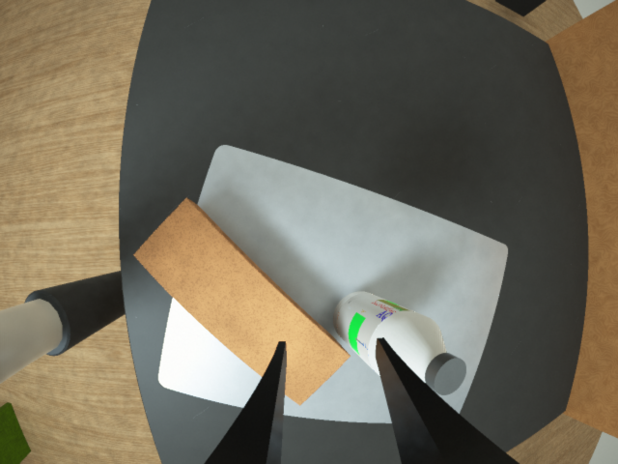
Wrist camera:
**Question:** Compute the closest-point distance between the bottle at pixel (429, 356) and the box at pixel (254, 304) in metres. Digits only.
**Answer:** 0.007

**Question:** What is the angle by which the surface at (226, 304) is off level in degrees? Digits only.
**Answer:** 0

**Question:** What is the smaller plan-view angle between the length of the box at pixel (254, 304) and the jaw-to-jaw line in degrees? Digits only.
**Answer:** 46

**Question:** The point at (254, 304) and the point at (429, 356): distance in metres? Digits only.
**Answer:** 0.161

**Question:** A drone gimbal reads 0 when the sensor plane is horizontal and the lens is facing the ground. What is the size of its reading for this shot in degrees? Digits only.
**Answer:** 12

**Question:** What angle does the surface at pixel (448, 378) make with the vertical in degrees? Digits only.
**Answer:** 90

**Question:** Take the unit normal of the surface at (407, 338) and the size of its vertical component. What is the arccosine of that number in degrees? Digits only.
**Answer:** 61

